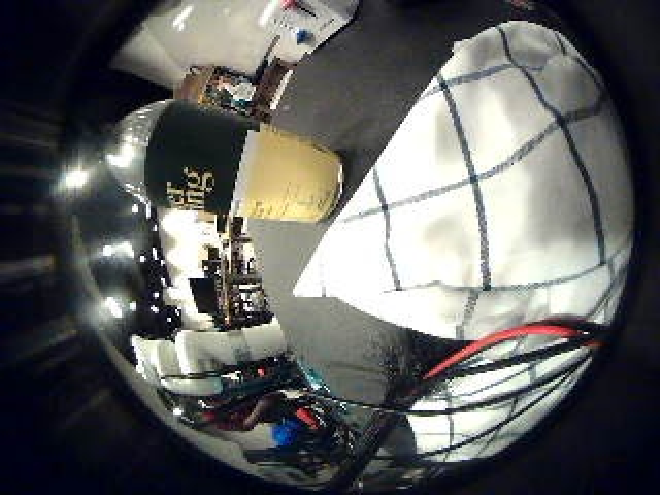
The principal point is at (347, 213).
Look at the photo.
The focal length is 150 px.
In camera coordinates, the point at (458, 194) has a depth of 6.9 cm.
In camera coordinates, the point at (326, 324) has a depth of 14.4 cm.
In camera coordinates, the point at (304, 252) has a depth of 18.7 cm.
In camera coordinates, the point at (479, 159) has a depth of 6.0 cm.
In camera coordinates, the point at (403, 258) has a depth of 8.8 cm.
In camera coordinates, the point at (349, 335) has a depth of 12.1 cm.
